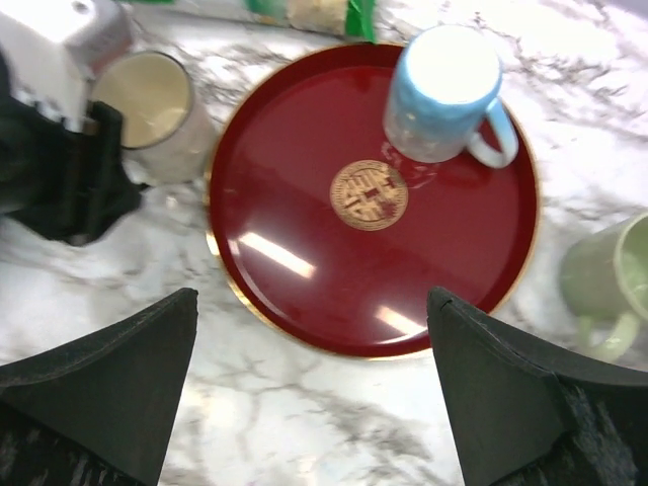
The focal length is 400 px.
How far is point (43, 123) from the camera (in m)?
0.226
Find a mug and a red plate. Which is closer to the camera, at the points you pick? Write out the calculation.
Mug: pixel (447, 81), depth ≈ 30.4 cm
Red plate: pixel (336, 247), depth ≈ 36.9 cm
Compare the depths: 30.4 < 36.9
Closer to the camera: mug
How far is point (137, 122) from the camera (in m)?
0.360
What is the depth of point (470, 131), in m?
0.334
